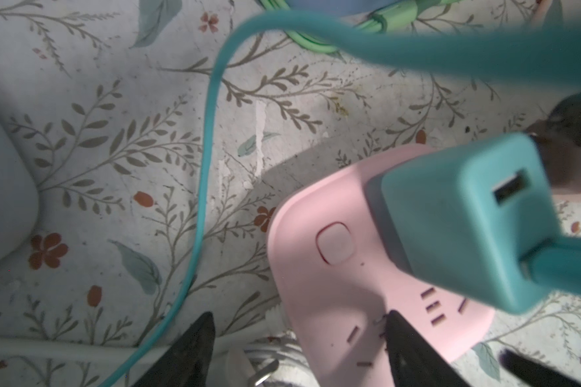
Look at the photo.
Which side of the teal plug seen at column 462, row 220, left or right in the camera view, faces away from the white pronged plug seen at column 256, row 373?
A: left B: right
B
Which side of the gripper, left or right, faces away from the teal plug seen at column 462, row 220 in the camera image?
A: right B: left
B
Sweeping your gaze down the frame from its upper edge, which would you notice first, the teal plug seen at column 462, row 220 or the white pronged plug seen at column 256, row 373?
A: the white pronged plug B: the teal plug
B
